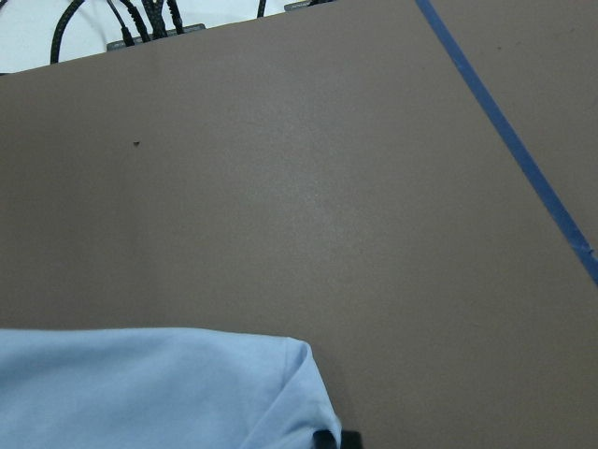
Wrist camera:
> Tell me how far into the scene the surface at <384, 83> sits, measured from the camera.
about 28.4 centimeters
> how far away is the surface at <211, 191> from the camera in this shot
about 24.5 centimeters
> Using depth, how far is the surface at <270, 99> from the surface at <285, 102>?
about 1.0 centimeters
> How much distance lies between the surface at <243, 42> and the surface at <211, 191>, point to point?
about 11.7 centimeters
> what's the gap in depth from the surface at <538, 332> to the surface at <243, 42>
about 8.0 centimeters
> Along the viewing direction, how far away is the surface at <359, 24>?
about 30.6 centimeters
